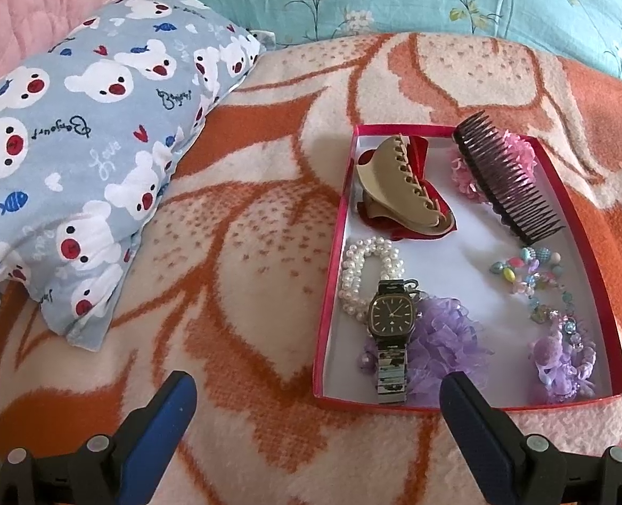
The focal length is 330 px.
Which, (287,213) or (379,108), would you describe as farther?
(379,108)

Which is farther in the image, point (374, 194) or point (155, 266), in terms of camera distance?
point (155, 266)

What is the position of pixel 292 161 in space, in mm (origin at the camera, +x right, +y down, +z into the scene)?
(-20, -101, 356)

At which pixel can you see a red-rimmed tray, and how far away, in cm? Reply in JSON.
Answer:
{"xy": [333, 254], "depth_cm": 23.3}

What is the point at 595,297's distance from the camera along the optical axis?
0.584ft

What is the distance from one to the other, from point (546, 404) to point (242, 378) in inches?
7.72

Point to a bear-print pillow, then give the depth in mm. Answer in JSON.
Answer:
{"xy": [66, 169], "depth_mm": 229}

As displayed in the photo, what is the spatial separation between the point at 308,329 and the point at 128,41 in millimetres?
380

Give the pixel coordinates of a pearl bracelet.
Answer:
(354,275)

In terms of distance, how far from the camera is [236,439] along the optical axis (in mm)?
169

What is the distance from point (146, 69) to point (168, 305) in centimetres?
26.5

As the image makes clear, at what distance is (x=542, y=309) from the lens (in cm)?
19.2

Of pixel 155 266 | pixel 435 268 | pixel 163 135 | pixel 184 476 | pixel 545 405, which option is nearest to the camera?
pixel 545 405

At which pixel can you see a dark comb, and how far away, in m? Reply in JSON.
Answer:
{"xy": [508, 184], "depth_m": 0.252}

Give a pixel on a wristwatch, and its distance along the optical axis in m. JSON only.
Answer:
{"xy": [391, 329], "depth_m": 0.188}

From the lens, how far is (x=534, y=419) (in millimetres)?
152

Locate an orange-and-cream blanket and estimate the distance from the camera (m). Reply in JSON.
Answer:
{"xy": [237, 275], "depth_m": 0.269}

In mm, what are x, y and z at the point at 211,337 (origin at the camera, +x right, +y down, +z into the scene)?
(-75, 62, 232)

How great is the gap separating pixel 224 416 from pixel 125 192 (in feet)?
0.762

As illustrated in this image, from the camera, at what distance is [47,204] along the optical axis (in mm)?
218

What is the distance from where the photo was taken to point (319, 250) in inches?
10.49

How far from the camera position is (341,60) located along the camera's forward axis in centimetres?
44.7

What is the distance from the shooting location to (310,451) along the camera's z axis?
0.159 m
